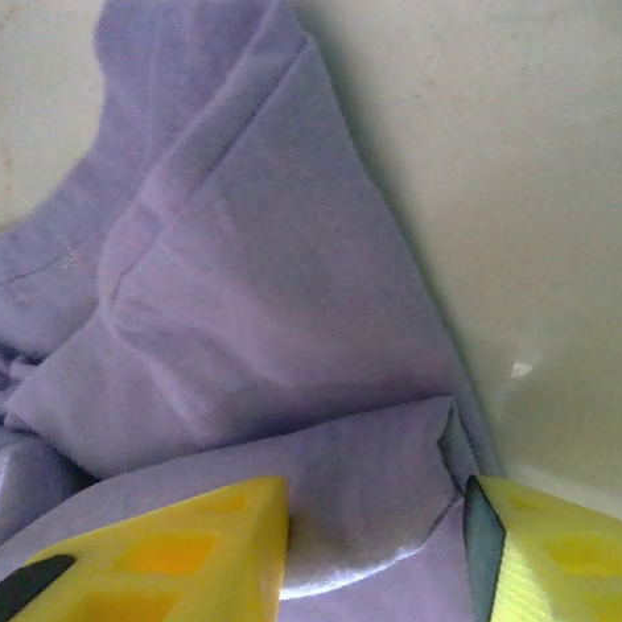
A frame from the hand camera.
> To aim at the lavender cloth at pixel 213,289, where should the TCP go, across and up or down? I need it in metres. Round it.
left 0.03 m, up 0.03 m
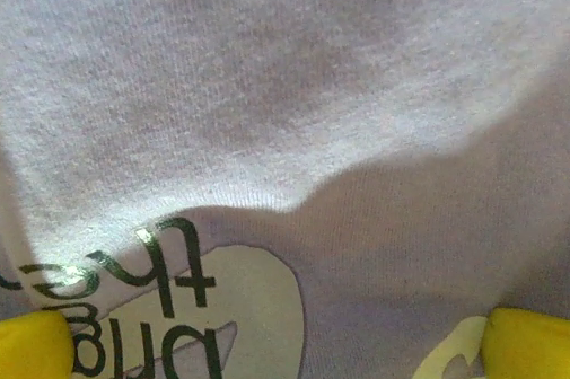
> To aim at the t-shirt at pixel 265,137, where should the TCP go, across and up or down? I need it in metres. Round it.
left 0.00 m, up 0.04 m
